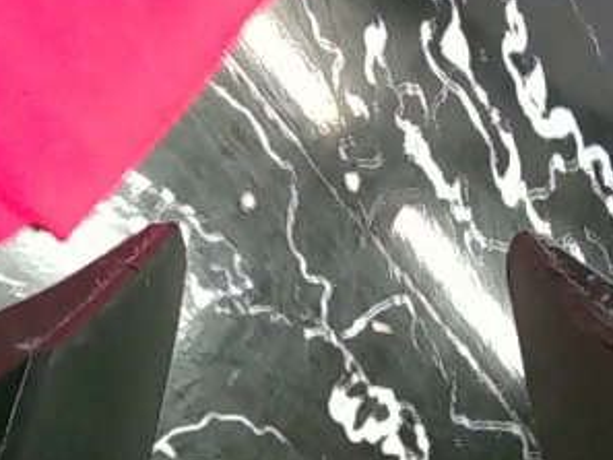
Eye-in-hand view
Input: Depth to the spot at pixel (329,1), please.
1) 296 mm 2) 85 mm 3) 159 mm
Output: 1)
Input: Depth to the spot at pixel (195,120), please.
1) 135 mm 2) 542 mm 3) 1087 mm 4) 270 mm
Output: 4)
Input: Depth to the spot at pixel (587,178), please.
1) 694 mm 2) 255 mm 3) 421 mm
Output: 3)
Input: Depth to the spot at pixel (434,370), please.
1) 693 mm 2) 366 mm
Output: 2)
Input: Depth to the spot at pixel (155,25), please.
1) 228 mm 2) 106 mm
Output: 1)
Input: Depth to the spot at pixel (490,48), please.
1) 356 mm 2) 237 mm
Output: 1)
